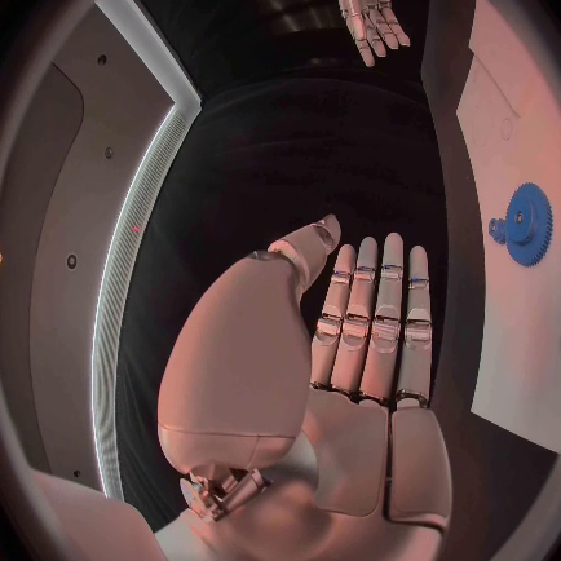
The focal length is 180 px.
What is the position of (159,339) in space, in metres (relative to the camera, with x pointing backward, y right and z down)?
(-0.840, -0.685, 0.258)

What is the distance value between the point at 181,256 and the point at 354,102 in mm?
1105

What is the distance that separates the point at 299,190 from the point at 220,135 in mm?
726

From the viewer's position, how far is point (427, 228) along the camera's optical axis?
18.18 inches

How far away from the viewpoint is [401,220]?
0.504 m

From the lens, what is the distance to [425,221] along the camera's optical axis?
0.466m

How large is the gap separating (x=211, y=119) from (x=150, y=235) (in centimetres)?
81.8

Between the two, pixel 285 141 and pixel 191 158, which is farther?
pixel 191 158

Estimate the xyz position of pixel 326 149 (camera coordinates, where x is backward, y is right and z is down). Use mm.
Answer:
(-665, 191, -458)

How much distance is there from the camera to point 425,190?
1.569 ft

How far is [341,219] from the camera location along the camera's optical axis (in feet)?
1.929

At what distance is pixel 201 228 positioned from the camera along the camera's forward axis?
857 millimetres

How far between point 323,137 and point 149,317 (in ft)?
4.069

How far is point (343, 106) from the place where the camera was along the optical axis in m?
0.672

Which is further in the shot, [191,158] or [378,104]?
[191,158]

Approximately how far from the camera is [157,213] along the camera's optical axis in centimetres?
108.7

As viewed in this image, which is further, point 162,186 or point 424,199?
point 162,186
